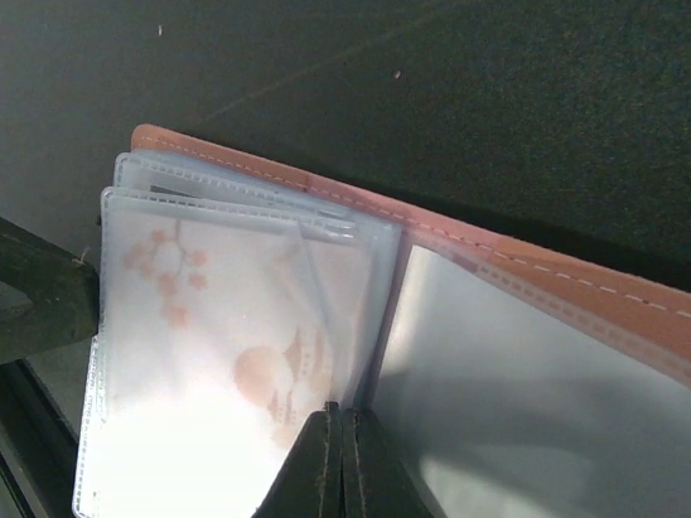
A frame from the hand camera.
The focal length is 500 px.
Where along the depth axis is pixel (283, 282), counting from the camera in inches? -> I'd say 3.6 in.
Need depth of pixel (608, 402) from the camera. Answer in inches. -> About 2.6 in.
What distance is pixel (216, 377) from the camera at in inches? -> Close to 3.9 in.
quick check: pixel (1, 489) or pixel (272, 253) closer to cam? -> pixel (272, 253)
